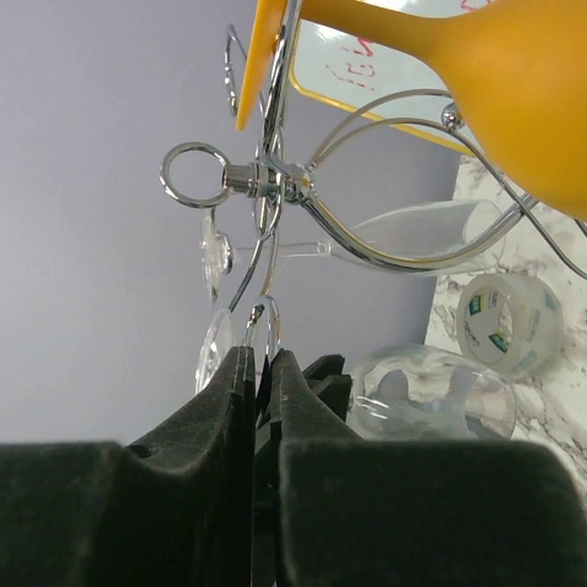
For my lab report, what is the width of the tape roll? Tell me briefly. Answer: Looks like 11.3 centimetres.
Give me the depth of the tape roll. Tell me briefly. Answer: Estimated at 47.1 centimetres.
